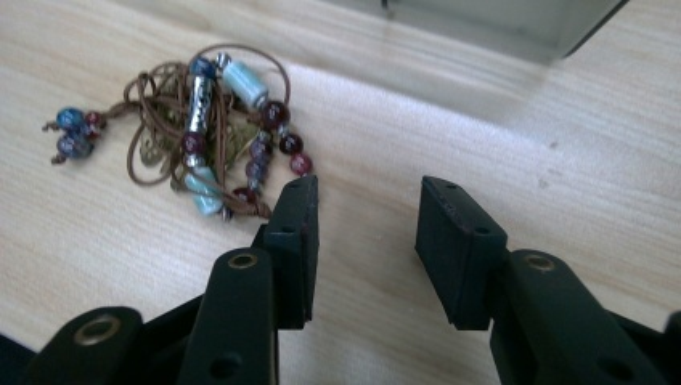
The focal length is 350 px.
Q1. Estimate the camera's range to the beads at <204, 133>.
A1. ~4.7 in

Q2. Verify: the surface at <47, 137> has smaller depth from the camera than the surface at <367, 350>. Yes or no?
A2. no

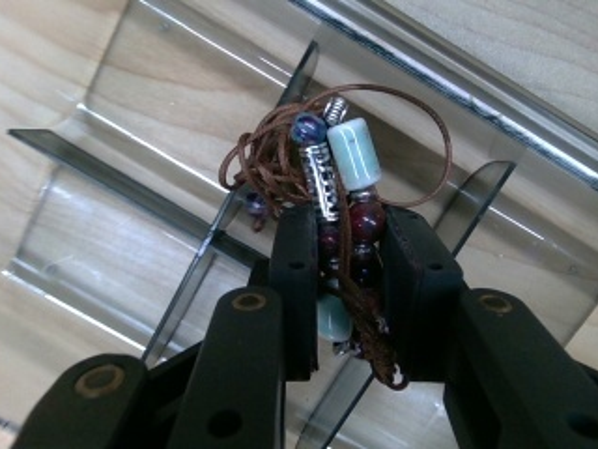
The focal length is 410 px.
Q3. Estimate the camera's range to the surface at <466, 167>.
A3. ~4.9 in

